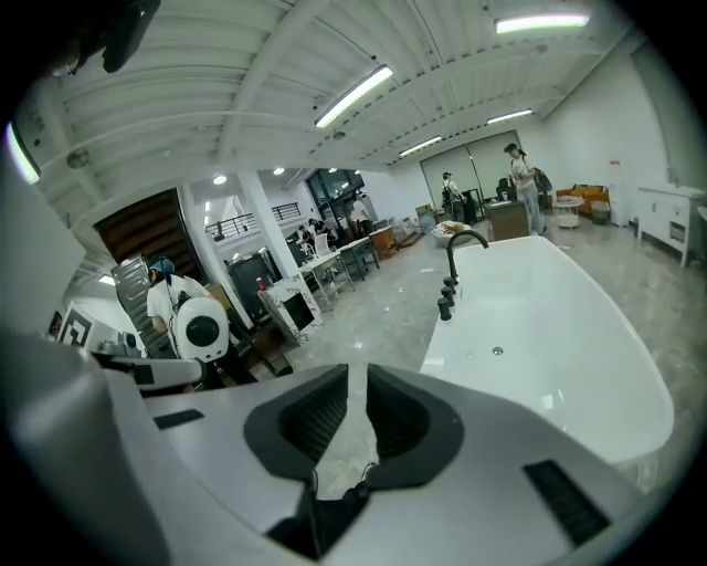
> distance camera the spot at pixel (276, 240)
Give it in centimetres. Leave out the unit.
228.4
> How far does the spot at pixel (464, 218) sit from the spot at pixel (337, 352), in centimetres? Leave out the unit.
484.4
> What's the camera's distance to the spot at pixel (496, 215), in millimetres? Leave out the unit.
1620
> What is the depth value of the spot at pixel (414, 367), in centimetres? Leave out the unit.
110.7
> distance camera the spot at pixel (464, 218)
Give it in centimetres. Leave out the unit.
412.6
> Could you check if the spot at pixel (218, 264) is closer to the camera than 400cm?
yes
